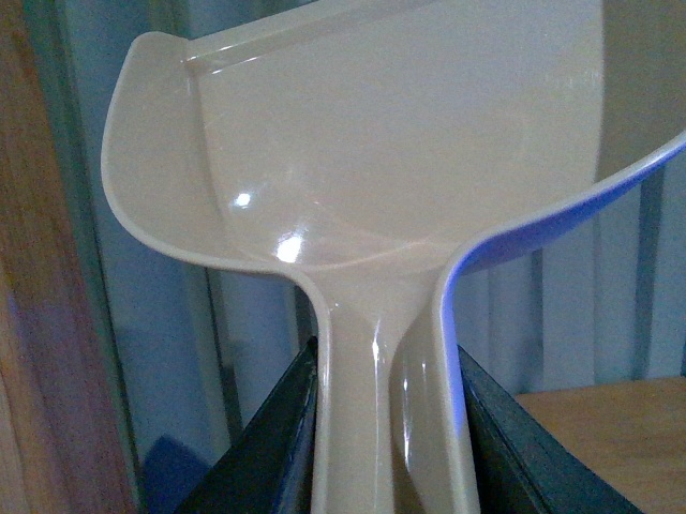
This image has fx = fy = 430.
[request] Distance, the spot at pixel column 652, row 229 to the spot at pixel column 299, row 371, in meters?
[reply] approx. 0.711 meters
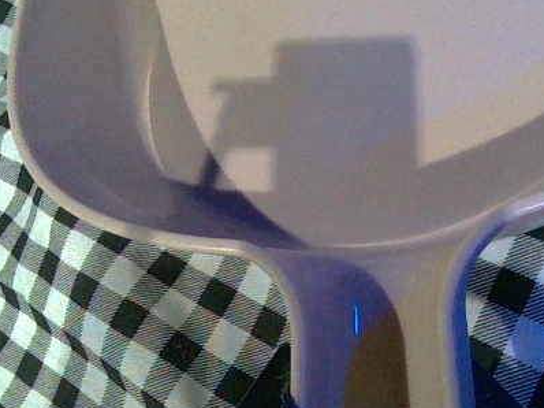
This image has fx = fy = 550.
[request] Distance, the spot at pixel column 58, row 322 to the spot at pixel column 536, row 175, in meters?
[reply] approx. 0.164 meters
